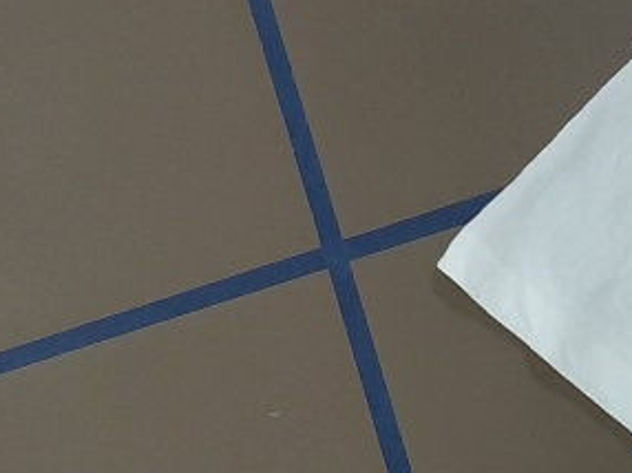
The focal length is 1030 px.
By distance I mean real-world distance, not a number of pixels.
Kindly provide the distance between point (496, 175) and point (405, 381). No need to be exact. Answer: 4in
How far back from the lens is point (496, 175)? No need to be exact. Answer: 18in
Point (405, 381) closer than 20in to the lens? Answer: yes
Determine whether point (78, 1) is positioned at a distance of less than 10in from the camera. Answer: no
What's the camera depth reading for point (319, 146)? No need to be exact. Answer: 18in
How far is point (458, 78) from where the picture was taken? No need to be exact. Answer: 18in
